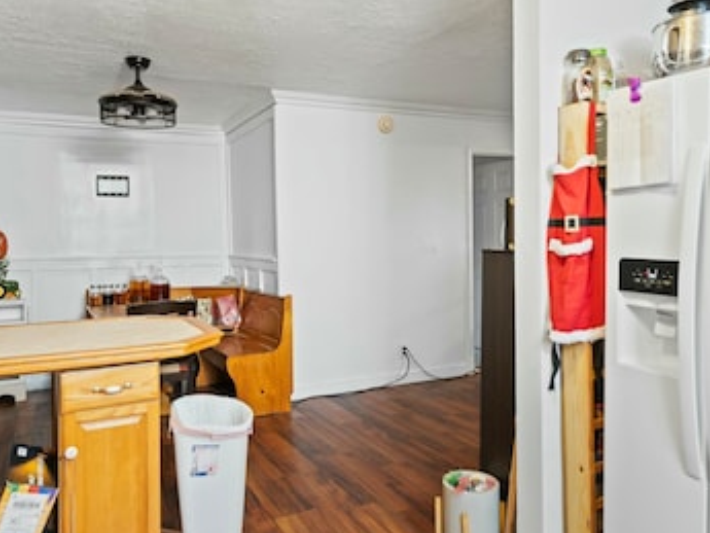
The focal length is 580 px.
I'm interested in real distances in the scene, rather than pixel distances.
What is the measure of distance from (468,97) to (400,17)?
6.27 feet

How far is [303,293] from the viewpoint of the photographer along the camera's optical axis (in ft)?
14.7

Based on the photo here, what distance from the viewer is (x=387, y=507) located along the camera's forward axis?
278 centimetres

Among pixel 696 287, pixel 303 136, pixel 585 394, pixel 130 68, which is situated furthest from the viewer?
pixel 303 136

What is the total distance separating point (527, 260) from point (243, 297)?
11.0 ft

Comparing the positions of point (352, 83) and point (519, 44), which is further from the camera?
point (352, 83)

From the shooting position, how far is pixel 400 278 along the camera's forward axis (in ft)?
15.9

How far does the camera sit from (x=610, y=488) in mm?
1850

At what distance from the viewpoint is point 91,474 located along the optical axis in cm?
190

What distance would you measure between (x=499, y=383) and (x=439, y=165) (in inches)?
110

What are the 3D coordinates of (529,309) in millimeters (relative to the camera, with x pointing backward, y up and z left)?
(-1997, -141, -593)

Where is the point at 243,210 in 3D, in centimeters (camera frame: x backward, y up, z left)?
(-516, 51, 100)

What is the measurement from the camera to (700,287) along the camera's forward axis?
4.94 feet

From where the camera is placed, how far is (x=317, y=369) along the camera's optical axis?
4.55 meters

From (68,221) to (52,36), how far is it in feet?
8.03

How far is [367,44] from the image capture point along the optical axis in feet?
10.3

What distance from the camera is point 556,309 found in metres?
1.89

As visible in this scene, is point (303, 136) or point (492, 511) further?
point (303, 136)

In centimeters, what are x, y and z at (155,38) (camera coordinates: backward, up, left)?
(-294, 120, 105)

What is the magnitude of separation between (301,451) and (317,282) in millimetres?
1412

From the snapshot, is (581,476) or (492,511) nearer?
(581,476)

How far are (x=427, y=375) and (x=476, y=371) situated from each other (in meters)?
0.52

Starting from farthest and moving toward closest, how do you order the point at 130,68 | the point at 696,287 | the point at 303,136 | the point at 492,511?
1. the point at 303,136
2. the point at 130,68
3. the point at 492,511
4. the point at 696,287
